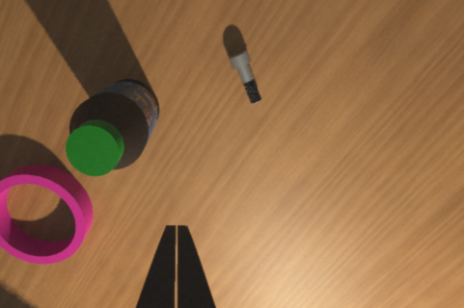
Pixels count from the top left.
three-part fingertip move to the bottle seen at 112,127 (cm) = left: 4; up: 3; forward: 6
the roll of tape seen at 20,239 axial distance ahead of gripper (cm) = 16
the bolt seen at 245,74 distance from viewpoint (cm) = 26
